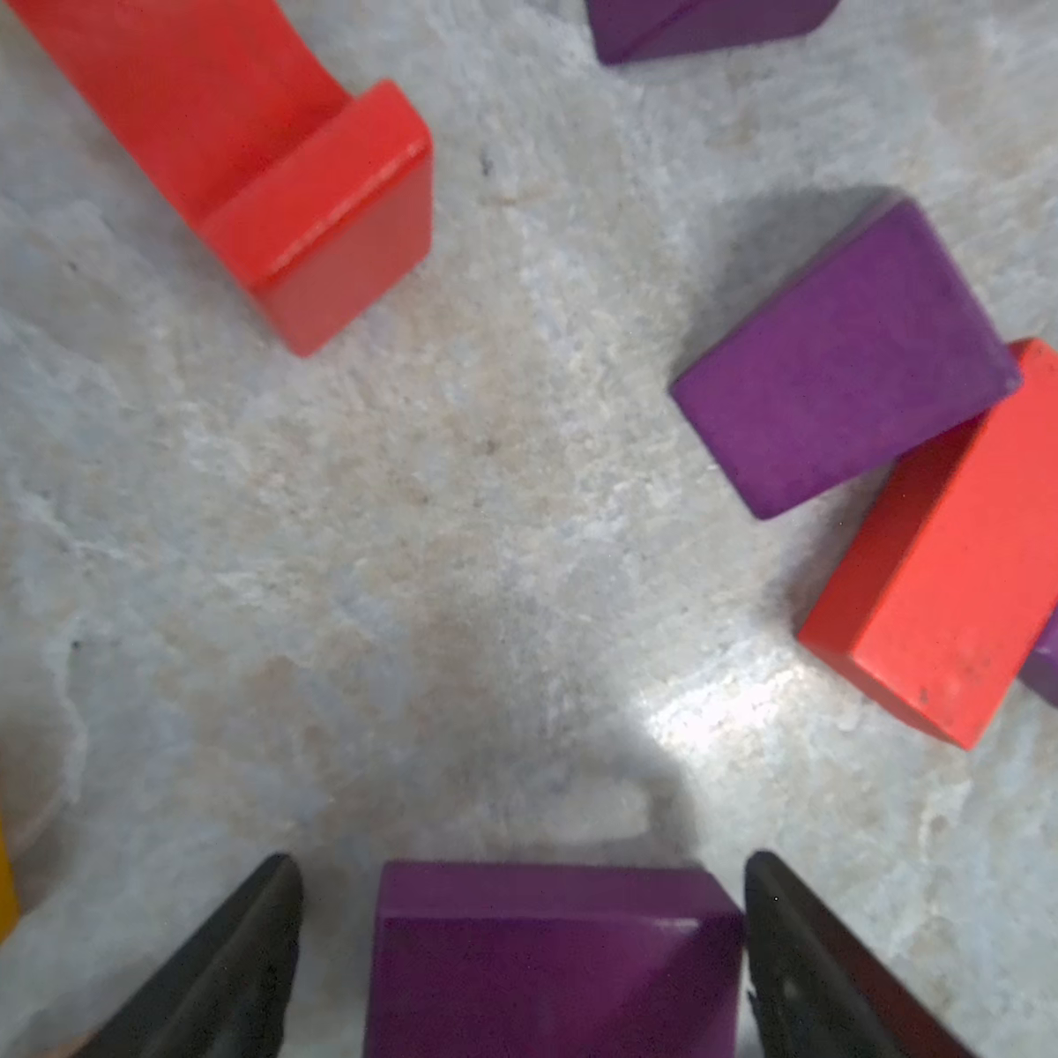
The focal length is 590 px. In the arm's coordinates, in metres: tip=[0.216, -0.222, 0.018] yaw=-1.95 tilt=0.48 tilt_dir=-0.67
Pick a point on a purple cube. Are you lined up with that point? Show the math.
Purple cube: pixel (523, 960)
Where the gripper would land: (527, 872)
Error right in the picture ≈ -0.002 m
Error up in the picture ≈ -0.008 m
Picture right, in the arm's axes = (cos(yaw), sin(yaw)) = (cos(-1.95), sin(-1.95)) = (-0.370, -0.929)
Picture up, in the arm's axes = (-sin(yaw), cos(yaw)) = (0.929, -0.370)
Move = error right × picture right + error up × picture up = -0.002 × (-0.370, -0.929) + (-0.008) × (0.929, -0.370) = (-0.007, 0.005) m
New position = tip + move = (0.216, -0.222) + (-0.007, 0.005) = (0.209, -0.217) m
Distance to move = √((-0.007)² + 0.005²) = 0.009 m
Lined up (within 0.02 m)? 0.009 < 0.02, so yes
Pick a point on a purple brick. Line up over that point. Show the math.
Purple brick: pixel (869, 358)
Where the gripper would land: (527, 872)
Error right in the picture ≈ 0.049 m
Error up in the picture ≈ 0.075 m
Picture right, in the arm's axes = (cos(yaw), sin(yaw)) = (cos(-1.95), sin(-1.95)) = (-0.370, -0.929)
Picture up, in the arm's axes = (-sin(yaw), cos(yaw)) = (0.929, -0.370)
Move = error right × picture right + error up × picture up = 0.049 × (-0.370, -0.929) + 0.075 × (0.929, -0.370) = (0.052, -0.073) m
New position = tip + move = (0.216, -0.222) + (0.052, -0.073) = (0.268, -0.295) m
Distance to move = √(0.052² + (-0.073)²) = 0.090 m
Already lined up (within 0.02 m)? 0.090 ≥ 0.02, so no
